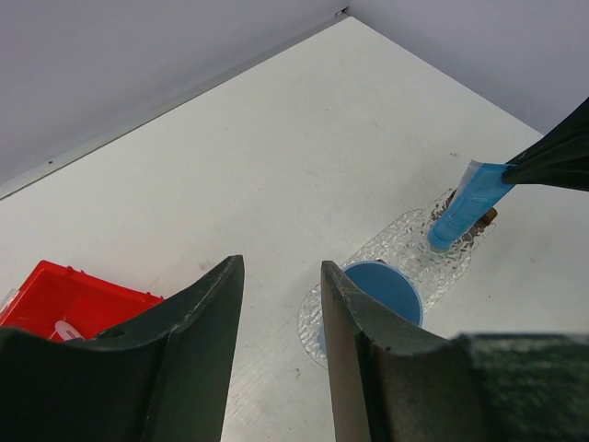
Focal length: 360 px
Question: What depth would a depth sensor at the camera report for the point at (320, 16) (centimetres)?
Answer: Around 79.2 cm

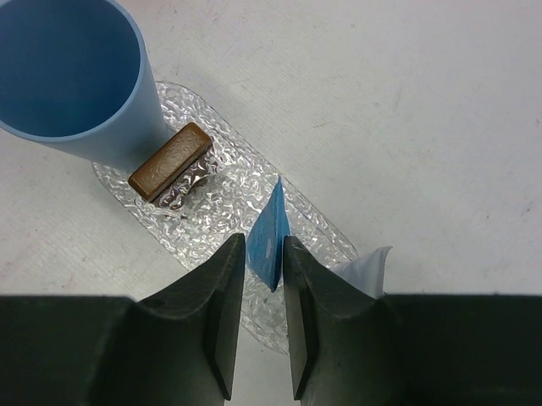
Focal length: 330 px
Question: What depth would a depth sensor at the camera report for the point at (406, 242) (centimetres)?
Answer: Around 30.6 cm

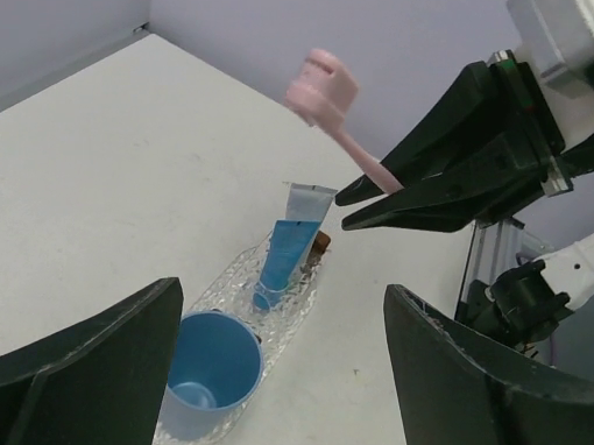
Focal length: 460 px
Question: What depth would a depth sensor at the camera report for the point at (264, 73) (centimetres)?
Answer: Around 87.5 cm

